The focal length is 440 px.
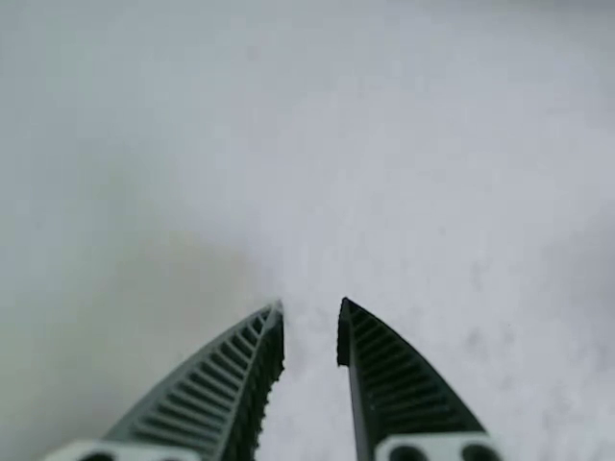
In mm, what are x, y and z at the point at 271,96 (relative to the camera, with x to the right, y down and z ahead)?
(-14, -69, 235)

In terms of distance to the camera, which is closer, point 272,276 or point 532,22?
point 272,276

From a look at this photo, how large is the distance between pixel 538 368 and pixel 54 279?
0.219 meters

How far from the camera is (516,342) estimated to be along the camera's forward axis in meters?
0.192

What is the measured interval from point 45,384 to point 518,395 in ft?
0.657

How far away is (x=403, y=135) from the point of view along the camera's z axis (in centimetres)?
22.7

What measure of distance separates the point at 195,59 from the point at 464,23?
6.28 inches

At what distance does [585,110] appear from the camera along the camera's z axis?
0.771ft

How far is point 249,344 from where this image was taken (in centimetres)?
10.9

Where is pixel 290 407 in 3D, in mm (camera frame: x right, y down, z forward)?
(-3, 76, 183)

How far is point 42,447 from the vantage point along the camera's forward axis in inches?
6.95

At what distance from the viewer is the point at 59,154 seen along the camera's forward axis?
22.3 centimetres

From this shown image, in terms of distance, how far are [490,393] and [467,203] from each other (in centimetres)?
8.7

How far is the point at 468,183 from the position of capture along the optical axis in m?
0.218

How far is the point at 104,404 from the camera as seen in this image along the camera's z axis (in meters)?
0.182

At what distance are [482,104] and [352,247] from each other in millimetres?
110

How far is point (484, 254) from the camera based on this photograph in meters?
0.206

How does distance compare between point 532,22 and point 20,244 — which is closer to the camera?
point 20,244

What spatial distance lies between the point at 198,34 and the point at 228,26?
1.8 cm

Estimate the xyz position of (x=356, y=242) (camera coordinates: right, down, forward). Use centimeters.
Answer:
(2.8, 0.8, 20.7)
